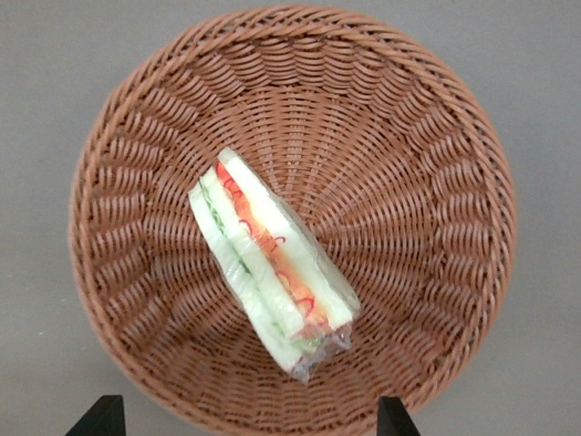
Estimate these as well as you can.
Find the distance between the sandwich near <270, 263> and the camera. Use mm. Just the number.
242

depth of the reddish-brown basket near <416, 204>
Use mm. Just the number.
316

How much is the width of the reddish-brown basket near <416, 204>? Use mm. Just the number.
292

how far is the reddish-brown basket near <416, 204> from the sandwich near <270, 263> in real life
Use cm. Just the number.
13.6

